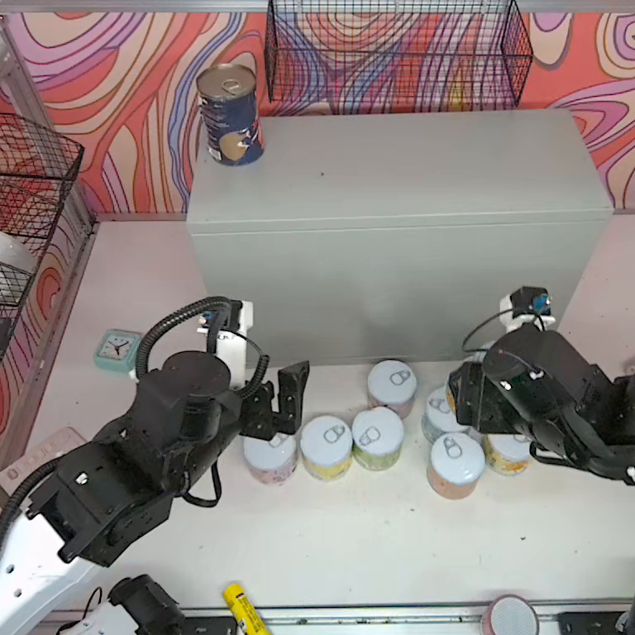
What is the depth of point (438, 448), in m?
0.859
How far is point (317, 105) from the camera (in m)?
1.096
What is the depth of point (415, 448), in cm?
92.2
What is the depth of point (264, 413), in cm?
60.1
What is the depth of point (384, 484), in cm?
88.7
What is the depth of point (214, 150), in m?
0.792
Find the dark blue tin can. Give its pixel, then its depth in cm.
(227, 92), 73.4 cm
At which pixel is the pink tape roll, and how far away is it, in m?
(510, 623), 0.728 m
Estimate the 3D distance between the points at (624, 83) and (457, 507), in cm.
76.8
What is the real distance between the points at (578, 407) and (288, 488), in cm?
53.1
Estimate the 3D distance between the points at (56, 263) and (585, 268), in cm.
95.3
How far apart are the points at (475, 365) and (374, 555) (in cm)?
37.0
